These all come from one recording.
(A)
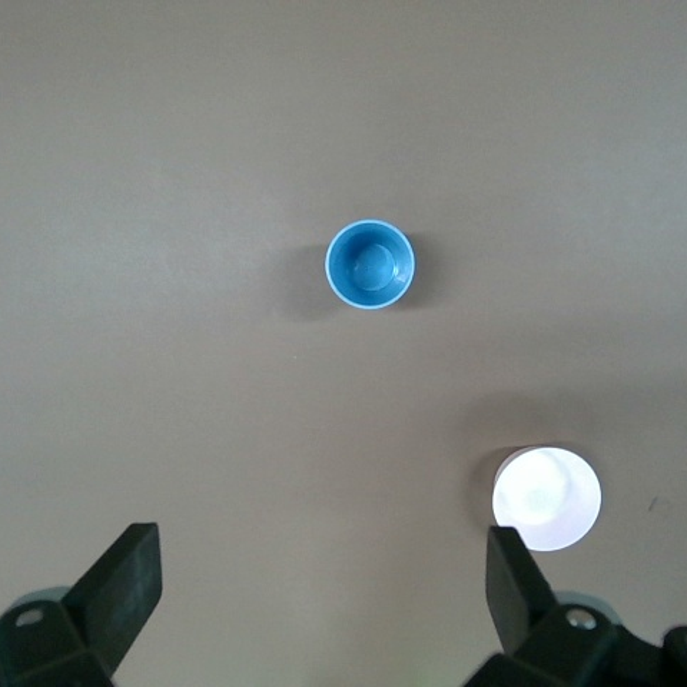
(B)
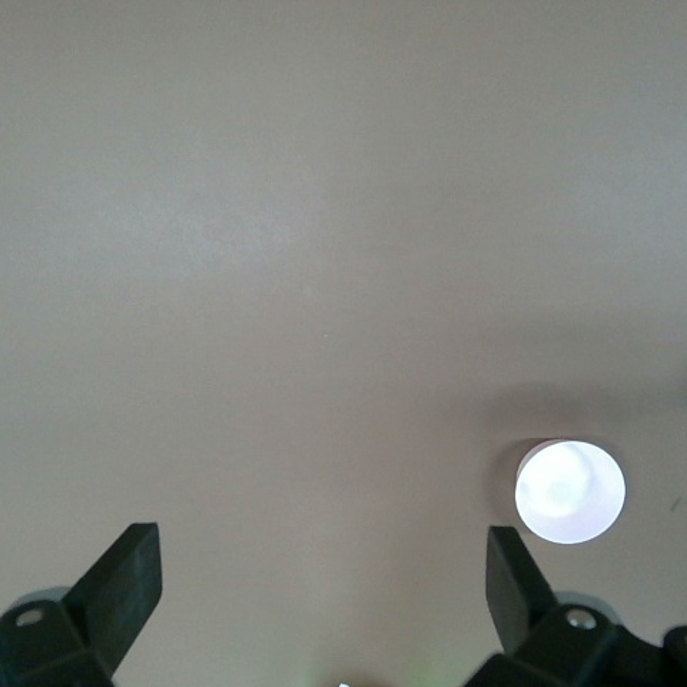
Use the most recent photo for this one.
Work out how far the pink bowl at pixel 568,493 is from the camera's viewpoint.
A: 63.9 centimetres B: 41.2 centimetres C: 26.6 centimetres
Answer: A
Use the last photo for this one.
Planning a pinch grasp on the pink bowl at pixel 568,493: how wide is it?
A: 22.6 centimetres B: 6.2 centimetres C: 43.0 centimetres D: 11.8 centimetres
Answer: D
